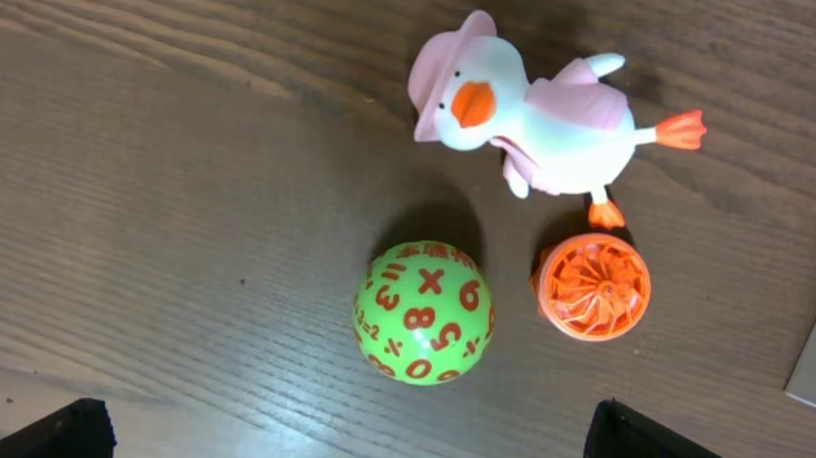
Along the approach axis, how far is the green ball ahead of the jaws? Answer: Roughly 0.105 m
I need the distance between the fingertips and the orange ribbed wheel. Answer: Roughly 0.186 m
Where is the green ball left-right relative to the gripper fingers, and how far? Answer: Right: 0.035 m
